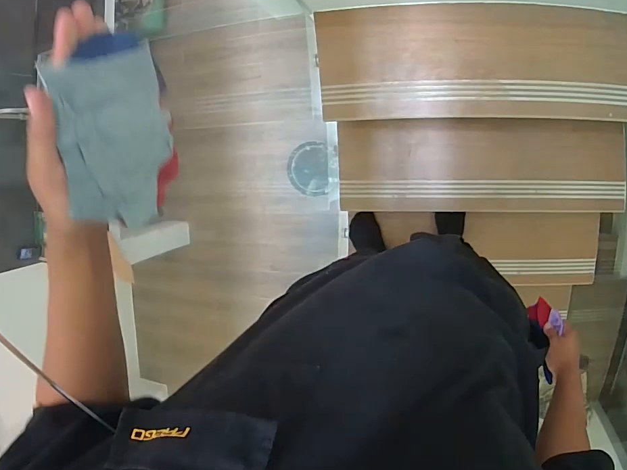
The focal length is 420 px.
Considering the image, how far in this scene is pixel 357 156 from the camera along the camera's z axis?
3.802 feet

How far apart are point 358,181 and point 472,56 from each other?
0.490m

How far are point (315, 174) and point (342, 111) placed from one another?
1274mm

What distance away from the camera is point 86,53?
0.248 metres

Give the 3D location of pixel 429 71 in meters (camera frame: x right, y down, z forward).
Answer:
(0.284, -0.360, 0.883)

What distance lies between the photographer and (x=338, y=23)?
907 millimetres

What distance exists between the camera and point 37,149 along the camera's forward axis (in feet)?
0.733

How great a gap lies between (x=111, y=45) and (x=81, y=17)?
0.039 m

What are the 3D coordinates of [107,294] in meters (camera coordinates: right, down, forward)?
(-0.173, 0.054, 0.324)

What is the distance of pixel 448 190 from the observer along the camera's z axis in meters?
1.102

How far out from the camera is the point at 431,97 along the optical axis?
891 mm

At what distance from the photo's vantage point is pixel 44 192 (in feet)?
0.784

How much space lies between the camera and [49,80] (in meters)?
0.223

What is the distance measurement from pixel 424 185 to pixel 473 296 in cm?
74.1

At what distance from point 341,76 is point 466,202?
48.9 centimetres

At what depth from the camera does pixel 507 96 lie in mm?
845

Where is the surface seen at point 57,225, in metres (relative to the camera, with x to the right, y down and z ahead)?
(-0.178, -0.004, 0.252)
